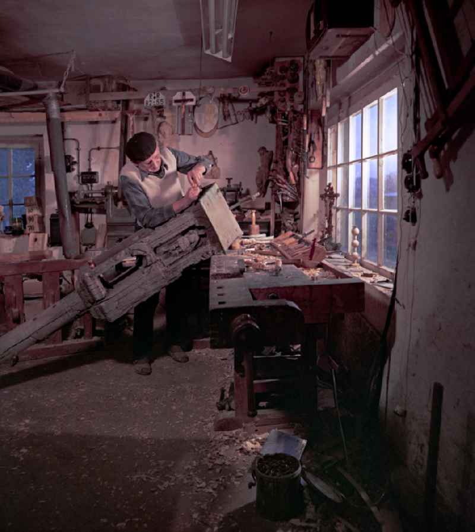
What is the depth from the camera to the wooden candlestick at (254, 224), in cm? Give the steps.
Edge pixels: (254, 209), (254, 235)
Actual span parallel to the image plane: about 35.3 cm
Apparent span = 235 - 209 = 26 px
Focal length: about 450 px
Depth = focal length * actual span / apparent span = 450 * 35.3 / 26 = 611.0 cm
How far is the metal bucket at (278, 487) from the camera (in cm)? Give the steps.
Edge pixels: (278, 453), (278, 521)
Actual span parallel to the image plane: about 32.0 cm
Apparent span = 521 - 453 = 68 px
Depth = focal length * actual span / apparent span = 450 * 32.0 / 68 = 211.8 cm
